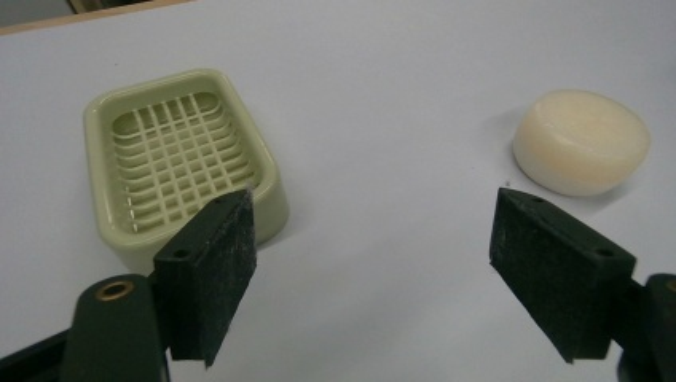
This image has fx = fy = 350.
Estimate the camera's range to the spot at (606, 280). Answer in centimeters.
Somewhere near 7 cm.

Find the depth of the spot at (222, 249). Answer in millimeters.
77 mm.

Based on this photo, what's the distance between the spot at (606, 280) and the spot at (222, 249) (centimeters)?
approx 8 cm

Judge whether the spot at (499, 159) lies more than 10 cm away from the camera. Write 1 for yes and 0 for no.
1

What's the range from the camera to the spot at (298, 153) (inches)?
Its depth is about 9 in.

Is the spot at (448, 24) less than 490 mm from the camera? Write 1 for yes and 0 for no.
1

